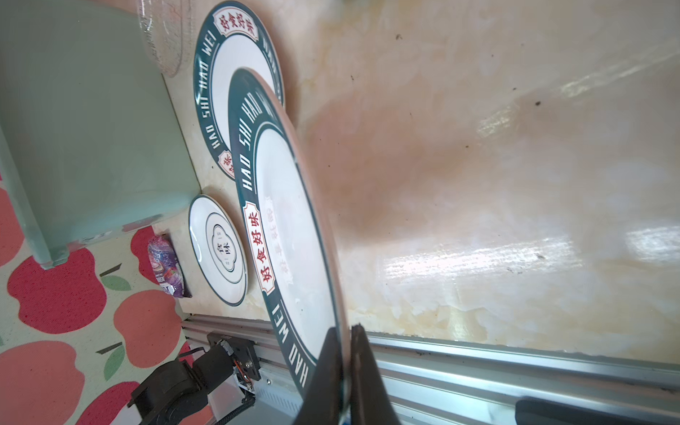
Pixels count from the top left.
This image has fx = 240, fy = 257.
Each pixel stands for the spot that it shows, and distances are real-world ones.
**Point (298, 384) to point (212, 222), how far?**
about 333 mm

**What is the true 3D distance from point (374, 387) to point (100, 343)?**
about 837 mm

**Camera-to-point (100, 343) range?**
about 608 mm

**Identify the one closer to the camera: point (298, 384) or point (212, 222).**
point (298, 384)

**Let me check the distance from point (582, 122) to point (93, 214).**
about 482 mm

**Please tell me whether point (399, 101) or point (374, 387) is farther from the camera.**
point (399, 101)

